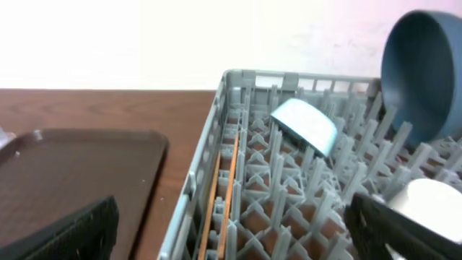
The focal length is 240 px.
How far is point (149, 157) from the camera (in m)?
0.433
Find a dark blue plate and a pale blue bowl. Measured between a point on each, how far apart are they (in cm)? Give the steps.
Dark blue plate: at (426, 72), depth ≈ 39.4 cm
Pale blue bowl: at (307, 123), depth ≈ 34.5 cm
Gap across the image ≈ 23.8 cm
Depth gap = 39.4 − 34.5 = 4.9 cm
Straight-line distance = √(gap across the image² + depth gap²) = √(23.8² + 4.9²) = 24.3 cm
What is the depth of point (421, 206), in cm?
23.4
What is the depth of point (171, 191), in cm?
37.7
